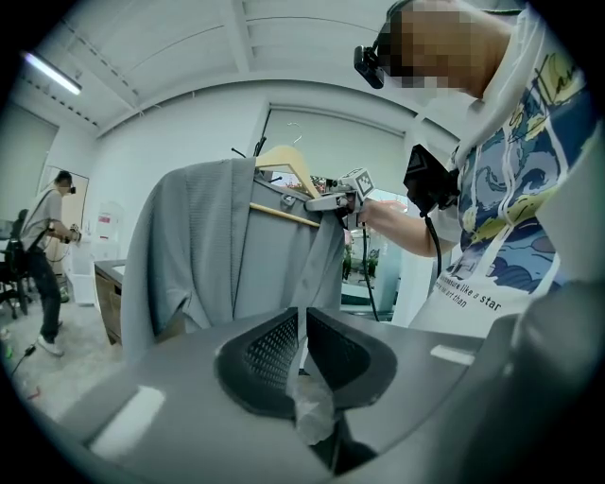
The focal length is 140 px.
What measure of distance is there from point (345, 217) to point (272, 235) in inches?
7.70

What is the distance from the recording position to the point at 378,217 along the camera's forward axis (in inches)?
15.16

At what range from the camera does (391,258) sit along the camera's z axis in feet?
4.60

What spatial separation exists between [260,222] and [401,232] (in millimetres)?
396

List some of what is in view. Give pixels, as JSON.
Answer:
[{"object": "clothing", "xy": [198, 247]}]

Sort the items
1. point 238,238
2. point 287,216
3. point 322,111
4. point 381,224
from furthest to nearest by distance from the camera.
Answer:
point 322,111 > point 381,224 > point 287,216 > point 238,238

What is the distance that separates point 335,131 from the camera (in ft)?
4.01

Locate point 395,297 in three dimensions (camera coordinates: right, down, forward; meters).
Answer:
(1.056, 0.655, 1.397)

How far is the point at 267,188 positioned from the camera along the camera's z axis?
296 mm

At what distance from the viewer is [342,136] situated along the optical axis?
1.22 meters

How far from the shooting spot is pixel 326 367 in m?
0.07

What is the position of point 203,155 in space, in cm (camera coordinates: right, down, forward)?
(-87.9, -75.2, 101.0)

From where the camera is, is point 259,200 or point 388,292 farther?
point 388,292

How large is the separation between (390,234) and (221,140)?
4.770 ft

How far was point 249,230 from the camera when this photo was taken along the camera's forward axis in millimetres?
284

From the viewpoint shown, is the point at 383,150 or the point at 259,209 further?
the point at 383,150

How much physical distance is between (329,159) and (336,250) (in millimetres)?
1147

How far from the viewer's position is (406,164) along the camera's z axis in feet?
4.02
